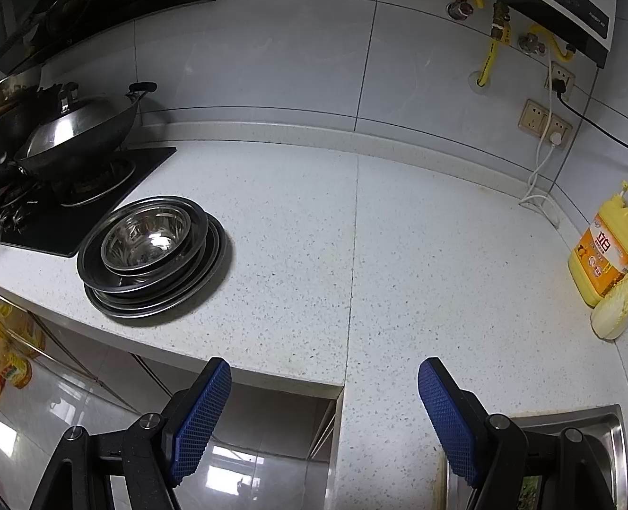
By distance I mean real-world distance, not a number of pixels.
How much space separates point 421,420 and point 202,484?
2.995ft

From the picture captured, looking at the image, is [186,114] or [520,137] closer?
[520,137]

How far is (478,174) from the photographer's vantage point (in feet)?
2.061

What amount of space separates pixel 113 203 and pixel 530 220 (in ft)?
2.963

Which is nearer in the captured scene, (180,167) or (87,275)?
(87,275)

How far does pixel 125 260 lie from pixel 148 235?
0.050 metres

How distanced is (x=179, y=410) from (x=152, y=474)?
26 mm

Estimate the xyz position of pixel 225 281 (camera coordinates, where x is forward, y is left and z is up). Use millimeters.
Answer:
(339, 106, -31)

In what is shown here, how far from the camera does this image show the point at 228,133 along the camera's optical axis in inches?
25.85

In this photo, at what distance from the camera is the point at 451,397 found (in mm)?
78

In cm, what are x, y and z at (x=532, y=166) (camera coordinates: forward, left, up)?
(58.7, -57.2, 25.4)

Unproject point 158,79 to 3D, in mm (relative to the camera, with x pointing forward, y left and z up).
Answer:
(572, 399, 464)

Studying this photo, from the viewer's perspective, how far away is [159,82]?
0.577m

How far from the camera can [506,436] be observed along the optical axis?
0.056 m

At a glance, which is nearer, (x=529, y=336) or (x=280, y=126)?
(x=529, y=336)

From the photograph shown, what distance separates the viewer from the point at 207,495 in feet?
2.227

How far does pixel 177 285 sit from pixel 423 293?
29.7 cm

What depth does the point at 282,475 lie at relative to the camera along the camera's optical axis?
2.507 ft

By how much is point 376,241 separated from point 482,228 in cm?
24.4

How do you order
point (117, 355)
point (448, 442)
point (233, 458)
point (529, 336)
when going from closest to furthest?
point (448, 442), point (529, 336), point (117, 355), point (233, 458)

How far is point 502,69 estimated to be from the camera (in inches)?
17.83

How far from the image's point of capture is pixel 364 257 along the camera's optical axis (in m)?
0.393

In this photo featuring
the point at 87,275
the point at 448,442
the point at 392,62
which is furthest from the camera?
the point at 392,62
